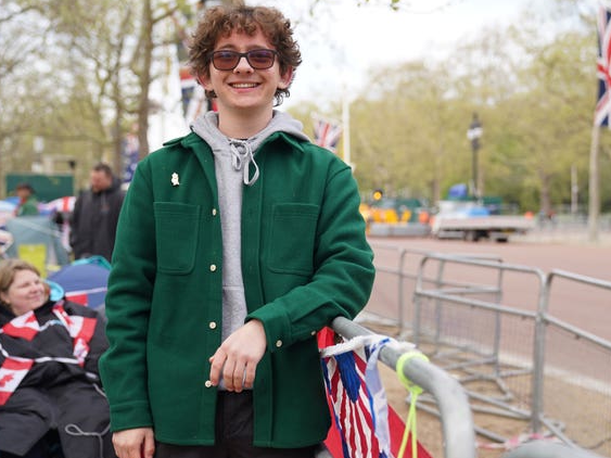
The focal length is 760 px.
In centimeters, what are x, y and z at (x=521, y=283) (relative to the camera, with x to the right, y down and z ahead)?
(402, 102, 1411)

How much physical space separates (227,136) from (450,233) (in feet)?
106

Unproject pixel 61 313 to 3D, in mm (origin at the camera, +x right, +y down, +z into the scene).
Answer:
(-1299, 447, 4015)

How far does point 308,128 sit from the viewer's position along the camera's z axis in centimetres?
5926

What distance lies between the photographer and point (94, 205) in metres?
8.86

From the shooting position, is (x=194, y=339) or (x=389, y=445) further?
(x=194, y=339)

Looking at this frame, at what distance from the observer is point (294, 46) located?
2203 mm

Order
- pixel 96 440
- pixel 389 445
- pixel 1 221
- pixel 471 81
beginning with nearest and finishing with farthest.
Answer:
pixel 389 445 → pixel 96 440 → pixel 1 221 → pixel 471 81

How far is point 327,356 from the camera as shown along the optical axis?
1999 millimetres

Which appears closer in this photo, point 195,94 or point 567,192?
point 195,94

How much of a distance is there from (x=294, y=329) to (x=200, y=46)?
2.87ft

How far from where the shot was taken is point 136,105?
2063cm

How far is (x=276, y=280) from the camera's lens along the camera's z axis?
6.46 feet

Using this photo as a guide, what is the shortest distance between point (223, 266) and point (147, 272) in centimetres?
21

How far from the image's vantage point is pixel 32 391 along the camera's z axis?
3.62 m

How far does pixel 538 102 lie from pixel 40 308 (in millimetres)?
39423

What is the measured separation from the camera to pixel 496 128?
51027mm

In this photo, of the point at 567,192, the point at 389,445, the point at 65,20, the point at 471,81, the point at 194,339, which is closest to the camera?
the point at 389,445

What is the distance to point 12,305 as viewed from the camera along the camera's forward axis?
4.00 meters

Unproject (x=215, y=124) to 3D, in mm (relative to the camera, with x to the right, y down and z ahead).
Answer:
(-261, -303, 2186)

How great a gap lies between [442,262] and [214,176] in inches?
226

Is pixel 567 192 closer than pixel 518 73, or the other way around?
pixel 518 73

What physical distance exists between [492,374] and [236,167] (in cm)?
540
